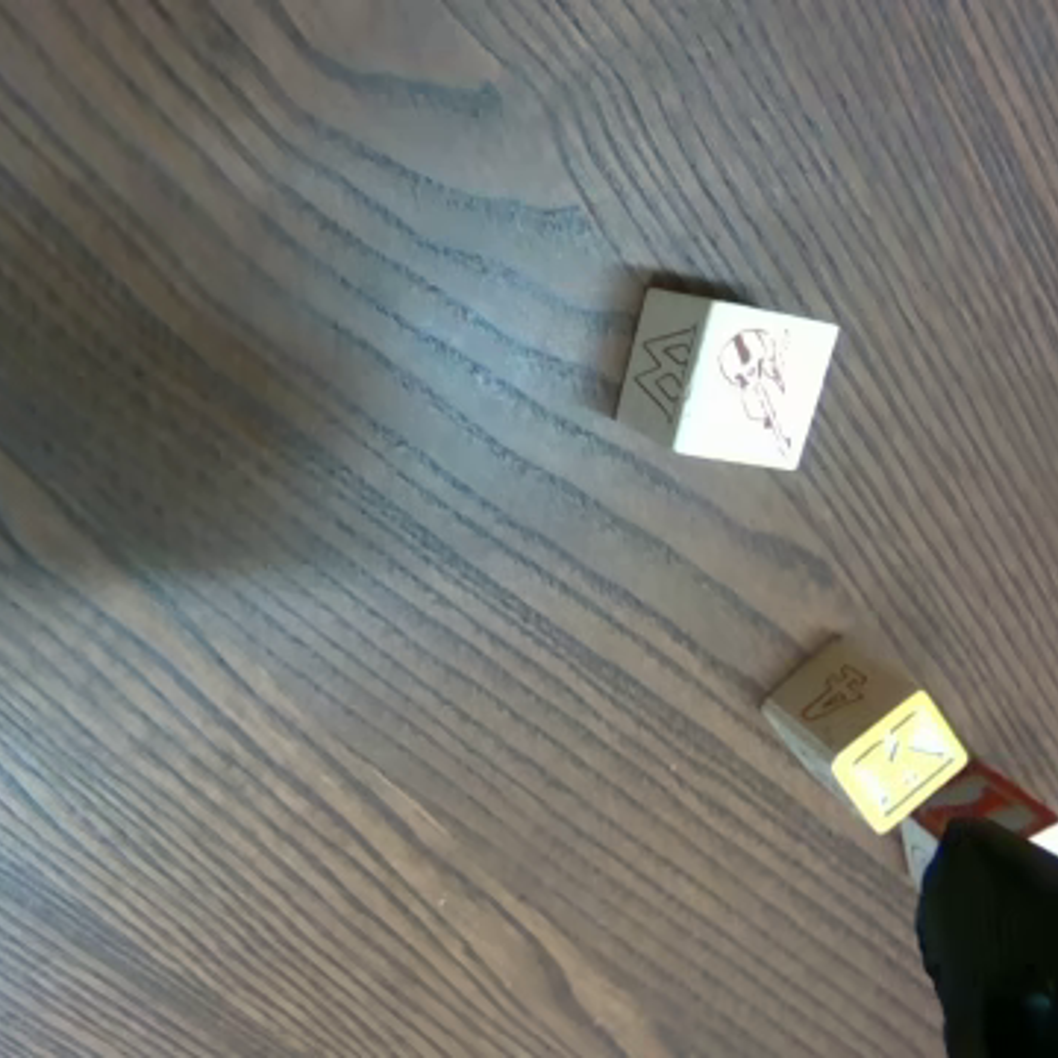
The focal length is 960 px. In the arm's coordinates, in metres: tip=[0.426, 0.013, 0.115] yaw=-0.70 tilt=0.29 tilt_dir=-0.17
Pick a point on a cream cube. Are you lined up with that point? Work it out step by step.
Cream cube: pixel (724, 377)
Spot straight below the gripper: (268, 516)
Error right in the image ≈ 0.088 m
Error up in the image ≈ 0.032 m
Image right, in the arm's axes = (cos(yaw), sin(yaw)) = (cos(-0.70), sin(-0.70)) = (0.765, -0.644)
Image up, in the arm's axes = (-sin(yaw), cos(yaw)) = (0.644, 0.765)
Move = error right × image right + error up × image up = 0.088 × (0.765, -0.644) + 0.032 × (0.644, 0.765) = (0.088, -0.032) m
Goal = tip + move = (0.426, 0.013) + (0.088, -0.032) = (0.514, -0.019) m
Distance to move = √(0.088² + (-0.032)²) = 0.094 m
Lined up (within 0.02 m)? 0.094 ≥ 0.02, so no
